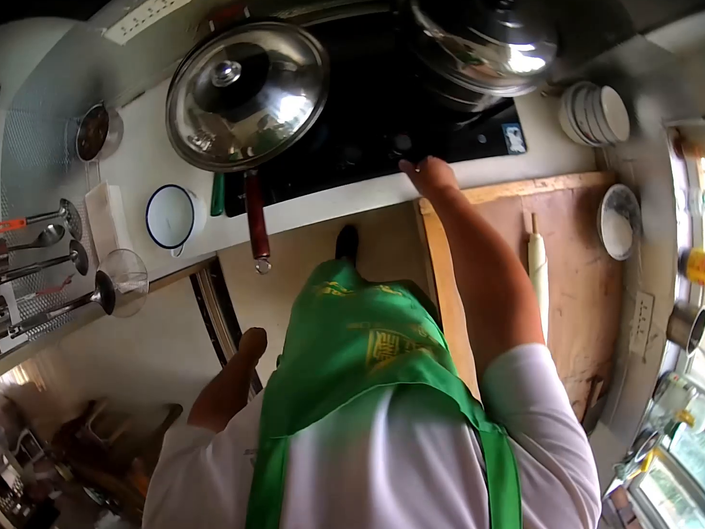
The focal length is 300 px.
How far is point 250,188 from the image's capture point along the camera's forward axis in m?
0.500

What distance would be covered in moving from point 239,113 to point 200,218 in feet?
0.930

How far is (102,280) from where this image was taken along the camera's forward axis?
51.3 cm

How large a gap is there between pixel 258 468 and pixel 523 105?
88.5 centimetres

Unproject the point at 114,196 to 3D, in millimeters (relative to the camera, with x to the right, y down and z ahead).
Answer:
(-685, -202, 632)

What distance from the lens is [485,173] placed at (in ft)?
2.061

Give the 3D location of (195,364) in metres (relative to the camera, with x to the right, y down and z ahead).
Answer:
(-0.988, 0.625, 1.593)

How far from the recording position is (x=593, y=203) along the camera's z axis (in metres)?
0.572

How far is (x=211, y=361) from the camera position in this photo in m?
1.575

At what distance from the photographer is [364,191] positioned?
26.11 inches

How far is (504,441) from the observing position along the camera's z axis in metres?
0.192

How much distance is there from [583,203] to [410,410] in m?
0.700

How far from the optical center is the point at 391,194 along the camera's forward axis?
0.653 meters

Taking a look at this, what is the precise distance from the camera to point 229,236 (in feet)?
2.331

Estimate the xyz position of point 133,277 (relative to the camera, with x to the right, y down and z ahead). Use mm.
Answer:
(-604, 31, 652)

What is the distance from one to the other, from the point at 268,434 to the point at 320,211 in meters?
0.537
